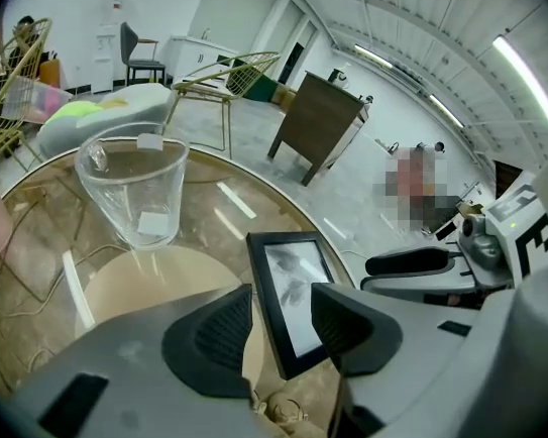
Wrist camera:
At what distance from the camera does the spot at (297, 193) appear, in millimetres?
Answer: 1092 mm
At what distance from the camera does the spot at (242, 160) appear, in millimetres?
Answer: 1064 mm
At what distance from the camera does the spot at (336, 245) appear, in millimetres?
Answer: 919 mm
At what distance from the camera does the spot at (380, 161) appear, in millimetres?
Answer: 1937 mm
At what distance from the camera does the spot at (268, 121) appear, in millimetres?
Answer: 1978 mm
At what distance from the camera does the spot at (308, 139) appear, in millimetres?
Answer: 1014 mm
